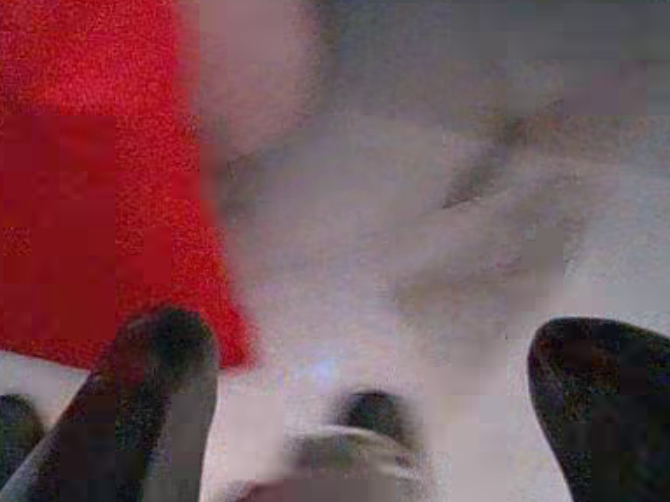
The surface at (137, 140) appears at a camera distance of 41 cm.
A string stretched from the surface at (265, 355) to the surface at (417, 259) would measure 16 cm.
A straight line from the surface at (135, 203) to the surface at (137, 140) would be 5 cm long.
